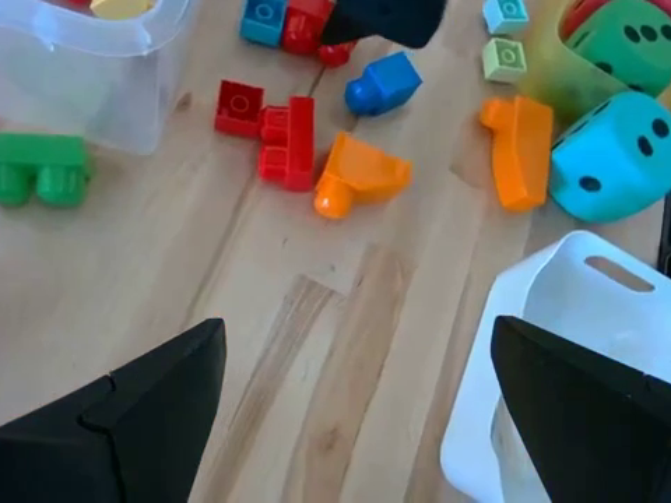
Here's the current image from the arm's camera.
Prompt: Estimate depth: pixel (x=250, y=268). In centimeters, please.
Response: 32.0 centimeters.

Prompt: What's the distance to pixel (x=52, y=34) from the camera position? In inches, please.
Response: 8.0 inches.

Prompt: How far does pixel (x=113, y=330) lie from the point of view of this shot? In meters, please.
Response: 0.283 meters.

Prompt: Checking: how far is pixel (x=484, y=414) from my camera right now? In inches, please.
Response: 11.7 inches.

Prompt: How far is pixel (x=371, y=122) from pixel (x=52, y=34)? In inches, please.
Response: 9.5 inches.

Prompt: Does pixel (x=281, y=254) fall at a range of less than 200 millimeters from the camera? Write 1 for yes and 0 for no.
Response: 0

